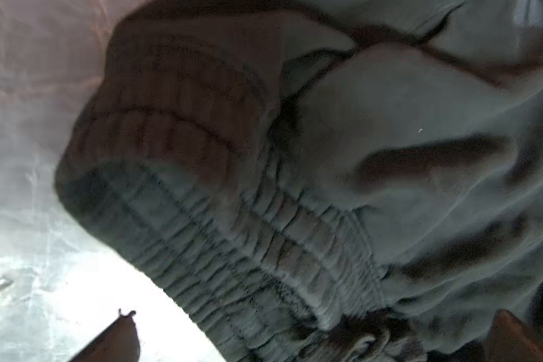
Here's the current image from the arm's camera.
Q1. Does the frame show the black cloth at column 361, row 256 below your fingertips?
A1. No.

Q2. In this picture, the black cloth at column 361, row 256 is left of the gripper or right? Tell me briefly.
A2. Going by the photo, right.

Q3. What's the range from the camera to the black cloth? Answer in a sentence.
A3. I'd estimate 0.19 meters.

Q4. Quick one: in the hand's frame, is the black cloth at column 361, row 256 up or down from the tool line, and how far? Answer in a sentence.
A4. It's 0.05 meters down.

